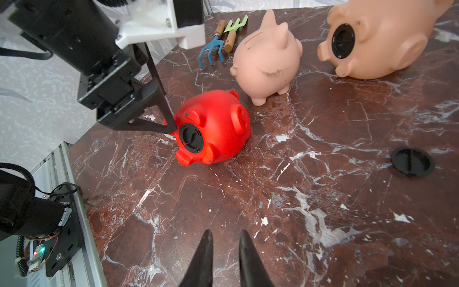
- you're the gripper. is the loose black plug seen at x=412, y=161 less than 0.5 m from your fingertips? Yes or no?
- yes
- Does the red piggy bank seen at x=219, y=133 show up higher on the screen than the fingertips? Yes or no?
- Yes.
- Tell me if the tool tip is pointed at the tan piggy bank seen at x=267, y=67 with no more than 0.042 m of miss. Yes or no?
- no
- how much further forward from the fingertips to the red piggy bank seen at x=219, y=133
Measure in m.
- That'd be 0.132 m.
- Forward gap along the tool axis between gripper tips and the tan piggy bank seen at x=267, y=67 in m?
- 0.215 m or so.
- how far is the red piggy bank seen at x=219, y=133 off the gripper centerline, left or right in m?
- It comes to 0.009 m left.
